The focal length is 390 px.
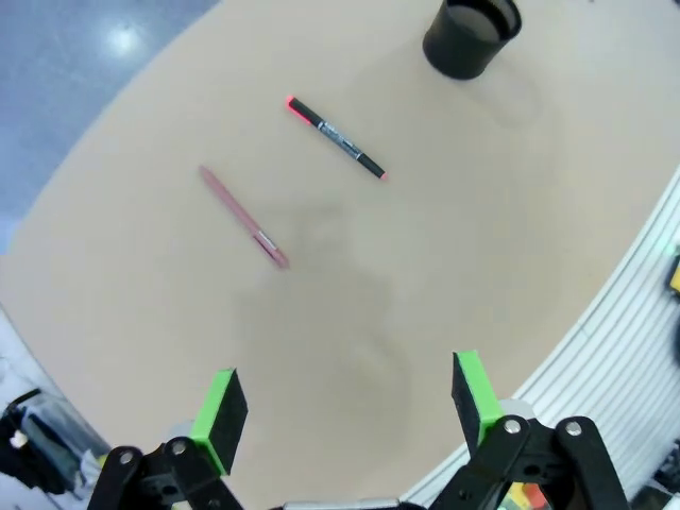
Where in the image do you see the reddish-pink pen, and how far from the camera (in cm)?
(242,216), 40.2 cm

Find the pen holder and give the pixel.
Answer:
(471, 38)

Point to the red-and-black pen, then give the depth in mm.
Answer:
(337, 138), 396 mm

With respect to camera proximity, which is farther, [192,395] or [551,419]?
[551,419]

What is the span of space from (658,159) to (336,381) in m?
0.554

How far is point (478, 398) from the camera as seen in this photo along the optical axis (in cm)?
10.9

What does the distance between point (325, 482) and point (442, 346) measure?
0.220 meters

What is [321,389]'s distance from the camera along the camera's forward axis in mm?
416

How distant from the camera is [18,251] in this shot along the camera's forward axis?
396 mm

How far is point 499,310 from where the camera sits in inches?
16.48

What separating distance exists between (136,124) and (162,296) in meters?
0.207

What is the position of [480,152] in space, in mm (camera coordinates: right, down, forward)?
(160, -125, 410)

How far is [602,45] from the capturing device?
16.06 inches

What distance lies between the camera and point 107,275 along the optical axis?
402 mm

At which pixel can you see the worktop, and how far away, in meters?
(446, 275), 0.415 meters

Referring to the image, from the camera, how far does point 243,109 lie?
39.9 centimetres

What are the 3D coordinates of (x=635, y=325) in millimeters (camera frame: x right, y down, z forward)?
(554, 120, 569)

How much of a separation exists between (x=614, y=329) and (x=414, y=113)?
0.529 metres

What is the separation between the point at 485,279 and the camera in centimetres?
41.6

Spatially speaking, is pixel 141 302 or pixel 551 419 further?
pixel 551 419
